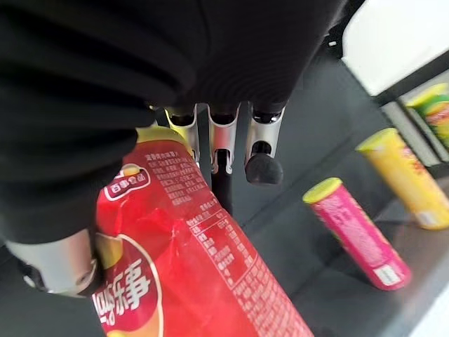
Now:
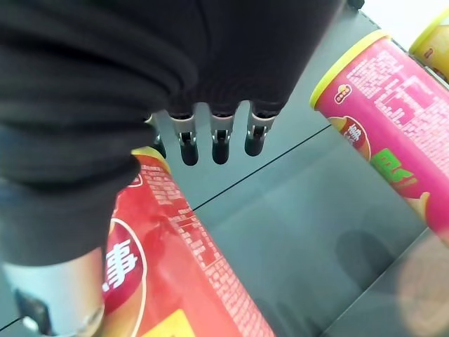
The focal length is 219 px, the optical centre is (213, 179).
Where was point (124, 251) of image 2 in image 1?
moved
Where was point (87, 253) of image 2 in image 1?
on the gripper
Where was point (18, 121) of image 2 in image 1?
on the gripper
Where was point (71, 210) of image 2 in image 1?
on the gripper
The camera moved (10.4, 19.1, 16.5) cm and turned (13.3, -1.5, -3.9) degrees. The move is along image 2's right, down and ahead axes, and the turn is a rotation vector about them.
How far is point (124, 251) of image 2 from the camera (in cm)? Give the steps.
Match in image 1: it moved, so can't triangulate
Estimated depth ≈ 8.9 cm
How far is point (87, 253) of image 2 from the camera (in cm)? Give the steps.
Match in image 1: it moves with the camera, so can't triangulate
Estimated depth ≈ 6.9 cm
